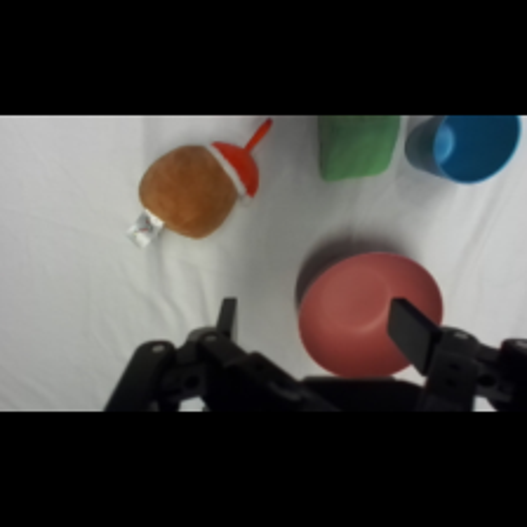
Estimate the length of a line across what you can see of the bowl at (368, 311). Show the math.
True size ≈ 18.4 cm
Opposite edges: (324, 368), (410, 259)
Size in pixels = √((410 - 324)² + (368 - 259)²) = 139 px
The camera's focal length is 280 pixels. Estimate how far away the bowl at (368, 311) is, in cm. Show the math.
Depth = focal length × true size / size in pixels = 280 × 18.4 / 139 = 37.1 cm
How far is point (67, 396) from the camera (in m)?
0.48
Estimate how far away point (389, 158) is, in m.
0.33
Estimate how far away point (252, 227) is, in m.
0.38
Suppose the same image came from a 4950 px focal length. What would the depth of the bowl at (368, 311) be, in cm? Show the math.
Depth = focal length × true size / size in pixels = 4950 × 18.4 / 139 = 655.3 cm
